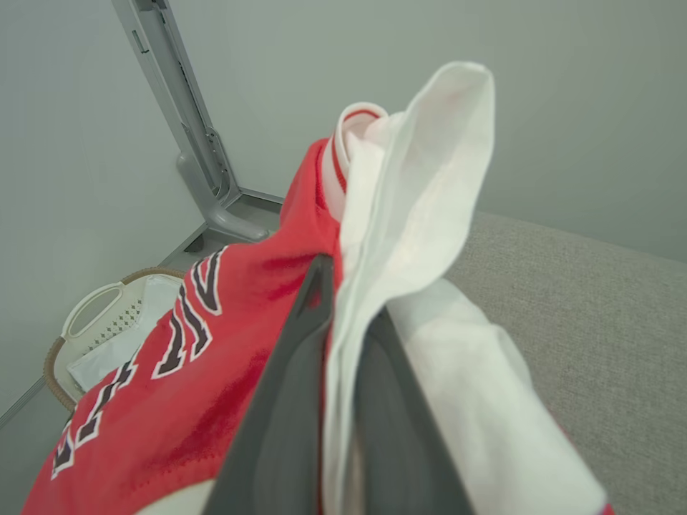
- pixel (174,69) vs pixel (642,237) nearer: Pixel (642,237).
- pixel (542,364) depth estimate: 21.0 centimetres.
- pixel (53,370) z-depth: 49.2 centimetres.
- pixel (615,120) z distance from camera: 41.9 centimetres.
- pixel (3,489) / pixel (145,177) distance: 52.4 centimetres.
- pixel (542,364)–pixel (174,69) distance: 68.9 centimetres.
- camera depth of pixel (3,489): 47.1 centimetres.
